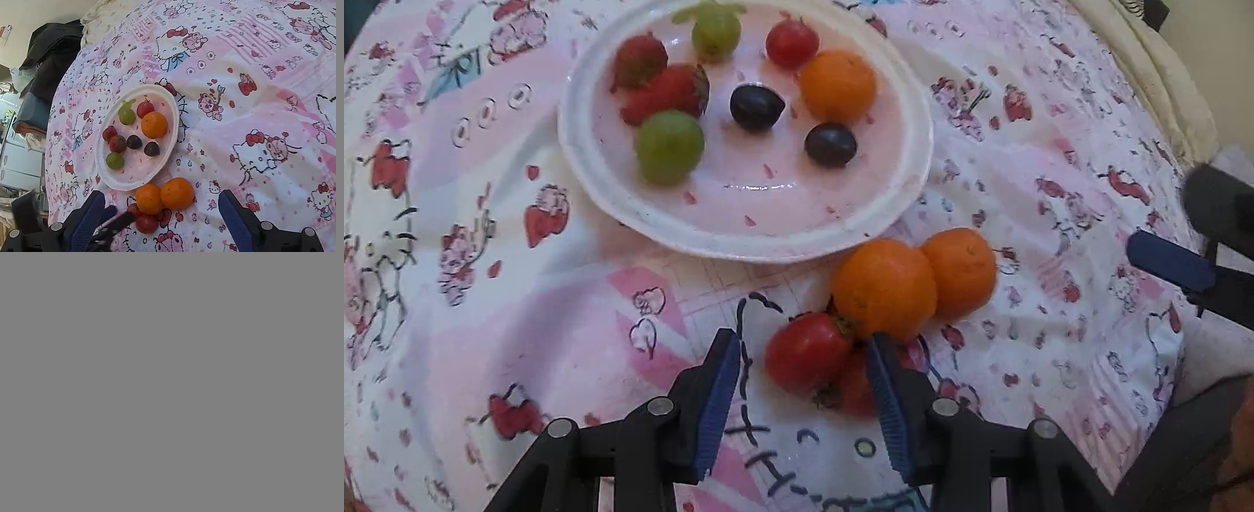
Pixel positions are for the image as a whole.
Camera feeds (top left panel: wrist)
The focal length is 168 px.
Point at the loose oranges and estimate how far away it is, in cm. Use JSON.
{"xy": [165, 195], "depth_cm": 20.3}
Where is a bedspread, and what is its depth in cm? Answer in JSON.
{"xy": [276, 103], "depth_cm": 16.1}
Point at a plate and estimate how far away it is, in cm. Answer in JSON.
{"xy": [168, 152], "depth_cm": 23.8}
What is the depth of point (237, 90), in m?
0.199
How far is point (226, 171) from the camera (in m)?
0.179
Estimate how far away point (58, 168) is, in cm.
43.0
